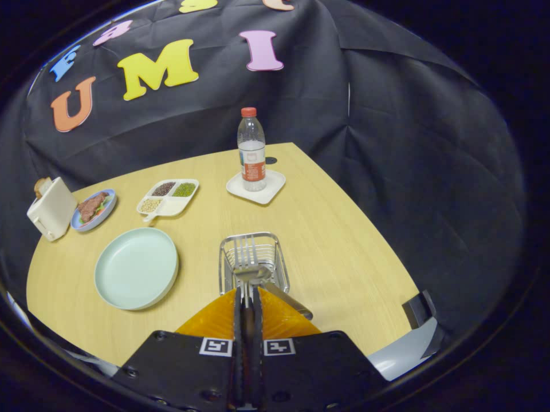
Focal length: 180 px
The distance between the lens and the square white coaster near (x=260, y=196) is 445 millimetres.
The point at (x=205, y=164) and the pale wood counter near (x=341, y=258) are 559 millimetres apart.
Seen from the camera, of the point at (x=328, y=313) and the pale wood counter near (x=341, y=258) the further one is the pale wood counter near (x=341, y=258).
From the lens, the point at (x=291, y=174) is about 532 millimetres away.
